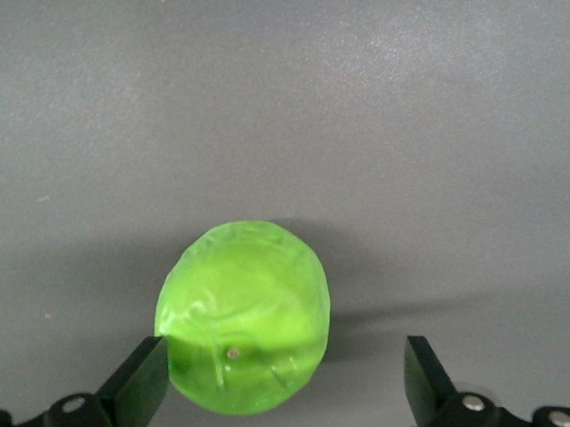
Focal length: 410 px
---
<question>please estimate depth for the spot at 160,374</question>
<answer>15 cm</answer>
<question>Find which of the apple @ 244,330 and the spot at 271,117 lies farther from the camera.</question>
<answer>the spot at 271,117</answer>
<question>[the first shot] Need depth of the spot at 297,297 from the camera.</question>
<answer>14 cm</answer>
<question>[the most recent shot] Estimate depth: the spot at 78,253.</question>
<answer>21 cm</answer>
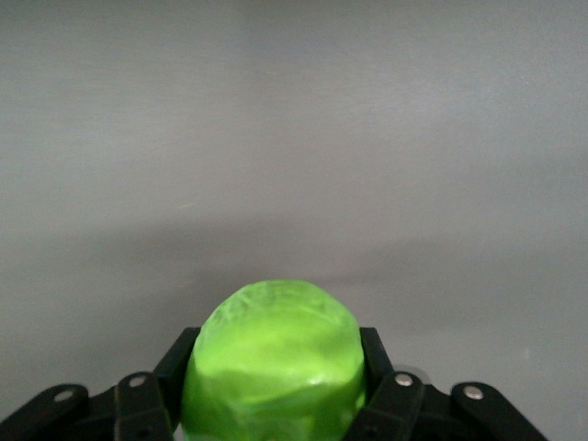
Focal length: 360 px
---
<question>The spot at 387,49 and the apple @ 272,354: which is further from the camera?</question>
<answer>the spot at 387,49</answer>
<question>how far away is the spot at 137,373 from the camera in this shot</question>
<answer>12 cm</answer>
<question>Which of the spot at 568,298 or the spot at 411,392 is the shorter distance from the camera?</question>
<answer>the spot at 411,392</answer>
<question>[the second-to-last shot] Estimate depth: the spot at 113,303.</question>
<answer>21 cm</answer>
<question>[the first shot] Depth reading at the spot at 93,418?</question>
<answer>11 cm</answer>
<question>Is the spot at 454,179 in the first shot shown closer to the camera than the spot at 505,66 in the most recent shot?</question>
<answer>yes</answer>
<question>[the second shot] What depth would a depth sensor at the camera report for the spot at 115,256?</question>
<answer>28 cm</answer>
